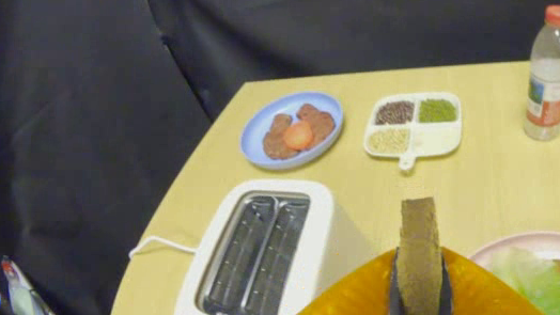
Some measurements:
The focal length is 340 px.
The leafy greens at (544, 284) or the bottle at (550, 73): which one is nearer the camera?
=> The nearer one is the leafy greens.
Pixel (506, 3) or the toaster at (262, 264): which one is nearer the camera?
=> The nearer one is the toaster at (262, 264).
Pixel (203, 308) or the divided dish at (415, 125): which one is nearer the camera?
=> The nearer one is pixel (203, 308).
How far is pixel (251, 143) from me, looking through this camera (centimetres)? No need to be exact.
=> That's 67 centimetres.
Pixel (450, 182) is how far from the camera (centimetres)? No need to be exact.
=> I'd estimate 45 centimetres.
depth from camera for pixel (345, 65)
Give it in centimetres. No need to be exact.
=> Close to 84 centimetres.
